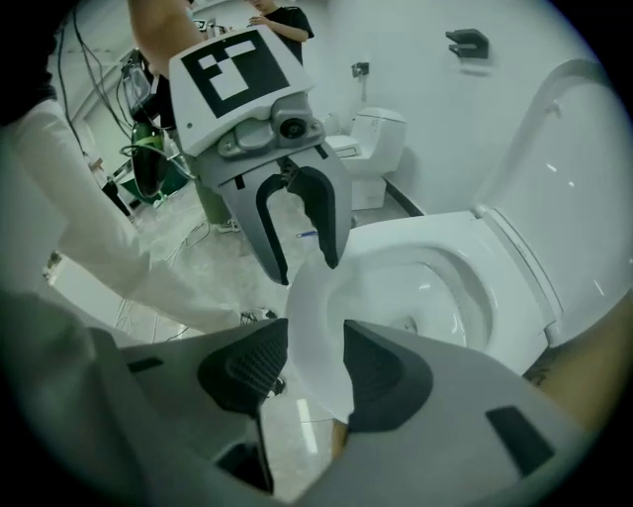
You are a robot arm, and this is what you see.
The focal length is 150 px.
d_depth(pixel 402,169, pixel 401,147): 26.4cm
true distance pixel 390,342 to pixel 411,160: 114.3cm
nearer the camera, pixel 409,256 or pixel 278,278: Pixel 278,278
pixel 411,160 depth from viewpoint: 80.6cm
greater camera distance (pixel 451,259, pixel 390,342): Pixel 451,259
